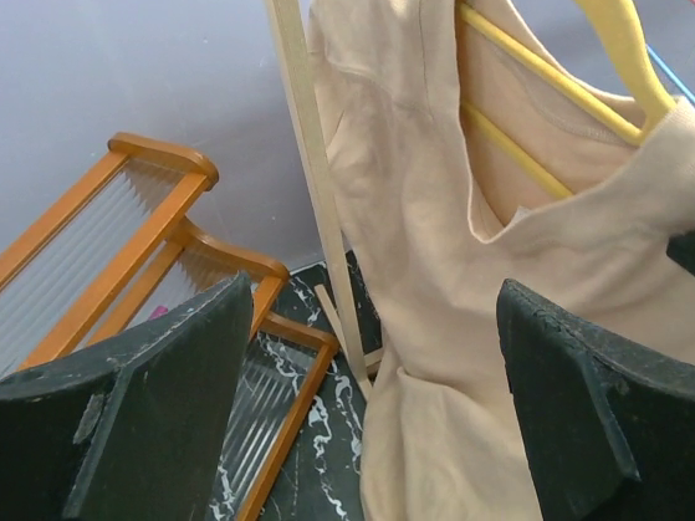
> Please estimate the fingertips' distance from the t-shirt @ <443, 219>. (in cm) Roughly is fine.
around 20 cm
